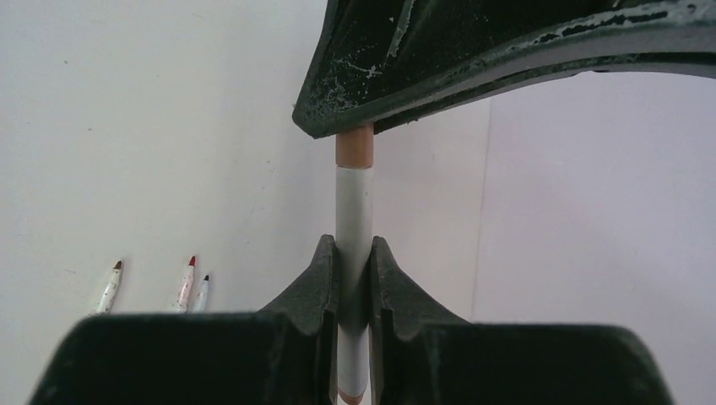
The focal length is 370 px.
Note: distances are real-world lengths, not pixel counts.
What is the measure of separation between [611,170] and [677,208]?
90mm

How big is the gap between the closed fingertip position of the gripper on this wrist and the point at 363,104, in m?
0.063

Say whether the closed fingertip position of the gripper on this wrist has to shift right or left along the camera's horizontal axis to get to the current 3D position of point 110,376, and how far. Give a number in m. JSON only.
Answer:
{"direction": "left", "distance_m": 0.020}

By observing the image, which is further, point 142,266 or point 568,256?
point 568,256

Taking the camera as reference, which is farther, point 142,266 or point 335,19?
point 142,266

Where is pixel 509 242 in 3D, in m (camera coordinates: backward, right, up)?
(-0.608, 0.249, -0.067)

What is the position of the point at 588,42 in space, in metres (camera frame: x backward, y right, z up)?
(-0.067, 0.042, 0.030)

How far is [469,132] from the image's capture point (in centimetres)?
58.4

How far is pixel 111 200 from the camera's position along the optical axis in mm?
225

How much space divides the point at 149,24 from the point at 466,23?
0.761ft

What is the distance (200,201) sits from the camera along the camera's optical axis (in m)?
0.267

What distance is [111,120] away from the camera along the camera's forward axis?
0.727 feet

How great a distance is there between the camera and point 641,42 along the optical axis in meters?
0.065

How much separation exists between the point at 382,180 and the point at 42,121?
0.304 metres

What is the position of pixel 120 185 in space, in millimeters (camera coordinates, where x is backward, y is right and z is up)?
(-228, -152, 11)

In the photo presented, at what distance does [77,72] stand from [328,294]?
0.219 metres

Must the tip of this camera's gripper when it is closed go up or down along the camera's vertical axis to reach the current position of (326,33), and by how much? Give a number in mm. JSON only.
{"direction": "up", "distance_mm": 67}

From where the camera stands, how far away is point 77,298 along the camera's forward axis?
0.705ft

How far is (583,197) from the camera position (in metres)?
0.540

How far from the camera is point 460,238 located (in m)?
0.585

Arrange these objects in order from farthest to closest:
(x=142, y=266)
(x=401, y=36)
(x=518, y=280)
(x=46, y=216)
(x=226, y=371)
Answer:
(x=518, y=280)
(x=142, y=266)
(x=46, y=216)
(x=401, y=36)
(x=226, y=371)

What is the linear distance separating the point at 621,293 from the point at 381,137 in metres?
0.403

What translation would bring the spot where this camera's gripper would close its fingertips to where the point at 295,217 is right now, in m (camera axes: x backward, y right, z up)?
(-0.185, -0.058, 0.004)

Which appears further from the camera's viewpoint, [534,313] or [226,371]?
[534,313]

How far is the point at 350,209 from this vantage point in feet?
0.389

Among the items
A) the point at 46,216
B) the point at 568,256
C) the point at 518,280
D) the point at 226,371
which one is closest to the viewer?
the point at 226,371

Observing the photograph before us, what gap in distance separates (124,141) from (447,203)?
0.424m
